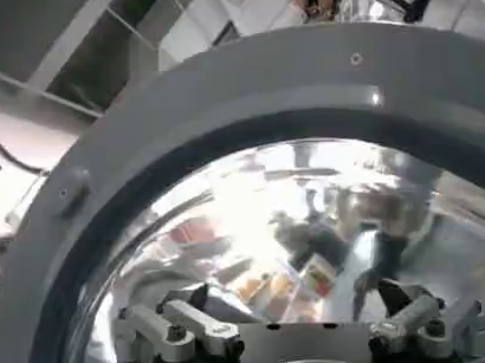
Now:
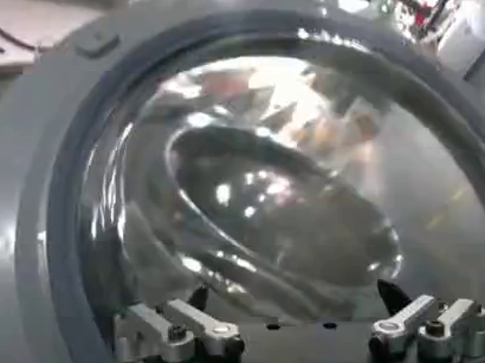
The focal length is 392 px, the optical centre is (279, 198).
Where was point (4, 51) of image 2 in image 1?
[1, 168]
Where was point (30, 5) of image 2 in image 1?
[34, 129]
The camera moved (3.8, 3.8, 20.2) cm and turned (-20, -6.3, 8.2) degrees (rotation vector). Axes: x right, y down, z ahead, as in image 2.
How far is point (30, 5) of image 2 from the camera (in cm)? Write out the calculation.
Match in image 1: (34, 129)
Lens distortion: small
With the camera's turn undone = (34, 129) rotated by (20, 6.3, -8.2) degrees = (50, 19)
Parallax in x = 50 - 30 = 20 px
Pixels from centre = 50 - 279 = -229 px
Depth = (focal length * move right - pixels from centre * move ahead) / parallax = (392 * 3.8 - (-229) * 20.2) / 20 = (1489.6 - (-4625.8)) / 20 = 6115.4 / 20 = 305.8 cm
